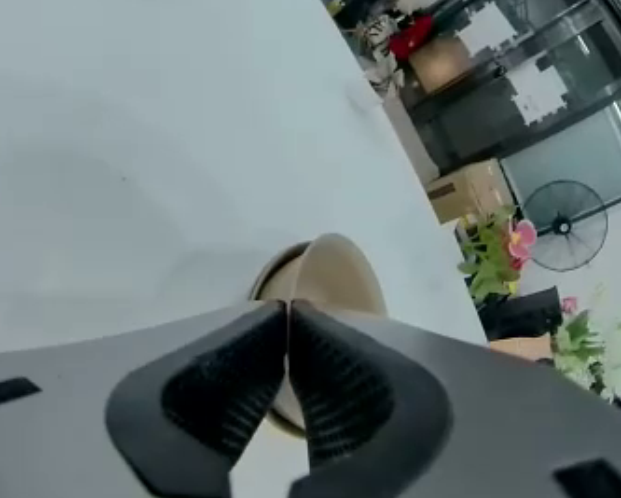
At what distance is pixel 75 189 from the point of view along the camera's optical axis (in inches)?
5.69

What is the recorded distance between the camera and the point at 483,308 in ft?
8.92

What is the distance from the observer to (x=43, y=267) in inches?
5.15

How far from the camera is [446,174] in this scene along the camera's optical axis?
128.46 inches

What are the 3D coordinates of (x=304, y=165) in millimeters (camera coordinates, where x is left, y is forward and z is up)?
(5, 298, 90)

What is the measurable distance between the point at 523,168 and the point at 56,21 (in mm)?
3759

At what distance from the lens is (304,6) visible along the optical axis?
40.1 centimetres

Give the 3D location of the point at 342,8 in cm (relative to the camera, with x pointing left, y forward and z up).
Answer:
(-40.9, 240.1, 262.8)

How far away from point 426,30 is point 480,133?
1336 millimetres

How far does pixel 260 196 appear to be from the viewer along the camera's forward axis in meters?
0.25

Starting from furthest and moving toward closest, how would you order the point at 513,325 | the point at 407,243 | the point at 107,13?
the point at 513,325
the point at 407,243
the point at 107,13

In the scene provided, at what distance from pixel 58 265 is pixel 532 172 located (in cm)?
375.6

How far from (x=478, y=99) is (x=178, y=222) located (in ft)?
11.87

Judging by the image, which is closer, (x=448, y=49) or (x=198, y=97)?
(x=198, y=97)

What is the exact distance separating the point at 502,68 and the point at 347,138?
11.173 feet

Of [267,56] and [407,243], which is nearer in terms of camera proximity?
[267,56]

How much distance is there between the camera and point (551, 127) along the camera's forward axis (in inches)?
92.77

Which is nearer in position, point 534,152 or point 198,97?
point 198,97

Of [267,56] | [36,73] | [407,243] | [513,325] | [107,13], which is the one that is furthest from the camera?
[513,325]

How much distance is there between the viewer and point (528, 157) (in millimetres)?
2657

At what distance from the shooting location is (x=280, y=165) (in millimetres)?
273

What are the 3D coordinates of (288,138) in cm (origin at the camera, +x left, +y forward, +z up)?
(2.4, 28.9, 11.8)

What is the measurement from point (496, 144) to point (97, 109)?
11.918ft
